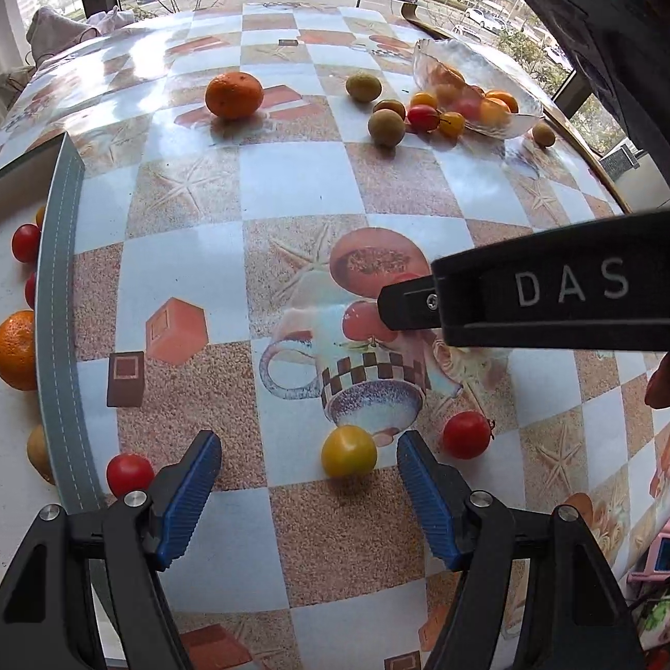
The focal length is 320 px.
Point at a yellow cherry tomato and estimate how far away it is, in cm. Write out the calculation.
Position in the image: (348, 450)
Opposite edges: (320, 455), (376, 446)
Size in pixels = √((376 - 320)² + (455 - 446)²) = 57 px
Physical size ≈ 2.2 cm
Depth = focal length × physical size / size in pixels = 320 × 2.2 / 57 = 12.4 cm
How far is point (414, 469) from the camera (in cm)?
9.7
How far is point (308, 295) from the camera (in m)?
0.144
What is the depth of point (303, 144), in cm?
16.7
